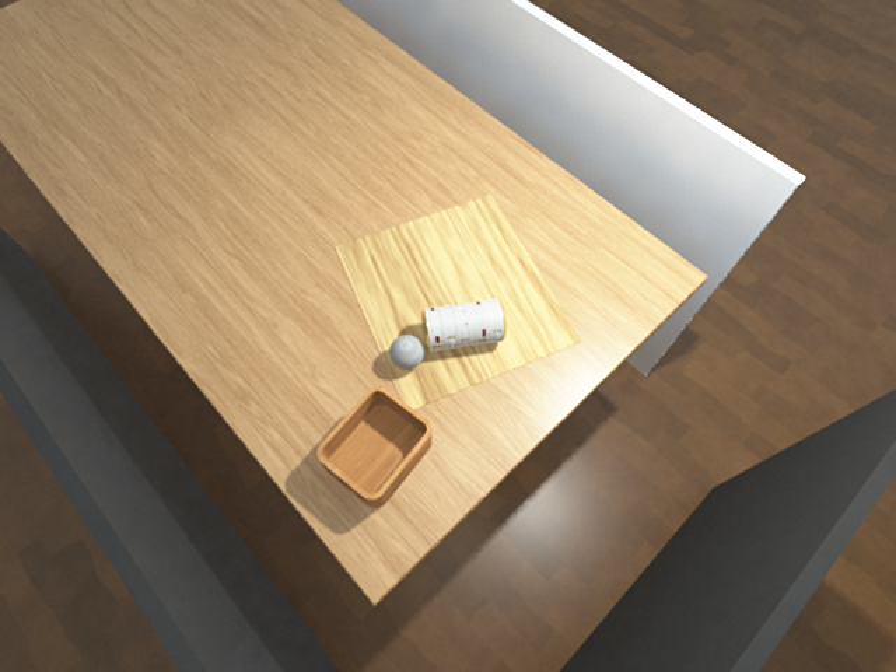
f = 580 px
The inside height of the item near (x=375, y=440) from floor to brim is 2 in.
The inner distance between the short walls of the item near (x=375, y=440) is 5 in.
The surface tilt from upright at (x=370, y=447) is 90°.
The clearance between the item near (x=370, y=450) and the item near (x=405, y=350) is 2 in.
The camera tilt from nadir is 27°.
